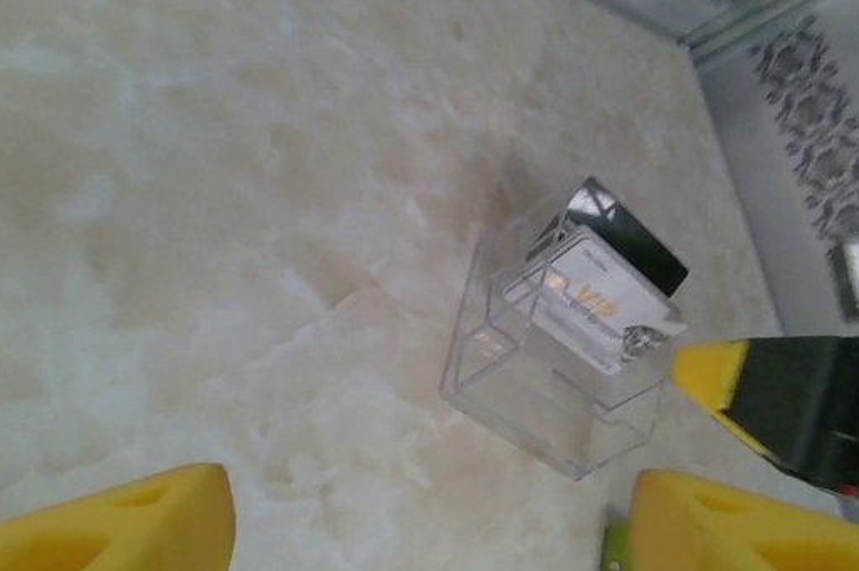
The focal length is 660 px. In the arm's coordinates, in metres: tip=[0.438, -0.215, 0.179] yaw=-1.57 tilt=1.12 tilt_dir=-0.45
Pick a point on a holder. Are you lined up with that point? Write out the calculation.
Holder: pixel (563, 380)
Going straight down, the gripper lands at: (78, 552)
Error right in the image ≈ 0.237 m
Error up in the image ≈ 0.104 m
Image right, in the arm's axes = (cos(yaw), sin(yaw)) = (cos(-1.57), sin(-1.57)) = (0.001, -1.000)
Image up, in the arm's axes = (-sin(yaw), cos(yaw)) = (1.000, 0.001)
Move = error right × image right + error up × image up = 0.237 × (0.001, -1.000) + 0.104 × (1.000, 0.001) = (0.104, -0.237) m
Target = tip + move = (0.438, -0.215) + (0.104, -0.237) = (0.542, -0.452) m
Distance to move = √(0.104² + (-0.237)²) = 0.259 m
Lined up (within 0.02 m)? 0.259 ≥ 0.02, so no
